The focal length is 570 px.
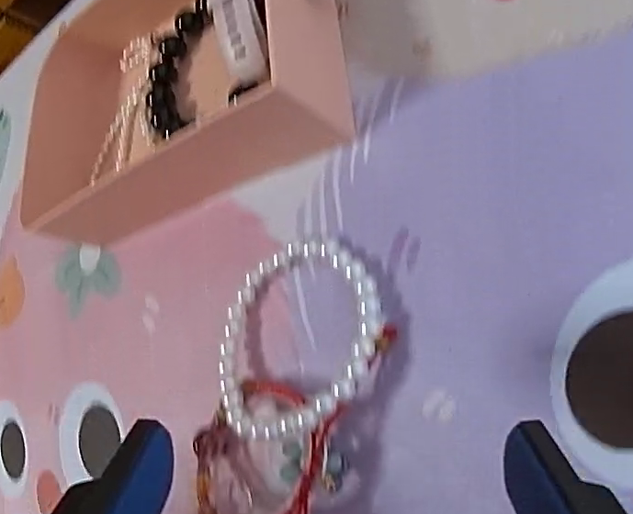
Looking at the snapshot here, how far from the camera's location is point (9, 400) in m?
0.335

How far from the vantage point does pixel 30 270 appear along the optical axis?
13.51 inches

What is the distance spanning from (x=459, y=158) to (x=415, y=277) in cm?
4.3

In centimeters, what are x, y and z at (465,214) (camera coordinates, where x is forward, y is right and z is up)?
(18.0, 4.9, 1.4)

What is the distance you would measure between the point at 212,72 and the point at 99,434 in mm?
194

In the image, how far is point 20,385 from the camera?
329 millimetres

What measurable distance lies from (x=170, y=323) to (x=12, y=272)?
0.618 feet

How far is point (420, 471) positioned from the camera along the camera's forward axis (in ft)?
0.560

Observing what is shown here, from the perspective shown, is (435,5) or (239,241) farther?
(239,241)

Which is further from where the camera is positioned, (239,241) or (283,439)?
(239,241)

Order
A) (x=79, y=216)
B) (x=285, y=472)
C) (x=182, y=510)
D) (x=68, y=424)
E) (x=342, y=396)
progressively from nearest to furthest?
(x=342, y=396) → (x=285, y=472) → (x=182, y=510) → (x=79, y=216) → (x=68, y=424)

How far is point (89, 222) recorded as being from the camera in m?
0.257

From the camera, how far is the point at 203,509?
0.194 metres

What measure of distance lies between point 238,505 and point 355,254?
110mm

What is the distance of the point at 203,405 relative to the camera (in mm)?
229

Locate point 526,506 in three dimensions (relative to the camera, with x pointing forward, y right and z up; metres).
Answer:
(0.098, 0.042, -0.050)

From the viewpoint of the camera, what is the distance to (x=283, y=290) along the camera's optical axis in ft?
0.712

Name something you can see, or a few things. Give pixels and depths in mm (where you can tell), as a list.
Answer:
- white pearl bracelet (299, 343)
- white strap (236, 13): 188 mm
- black bead bracelet (163, 87)
- red cord bracelet (264, 473)
- pink tray (199, 179): 231 mm
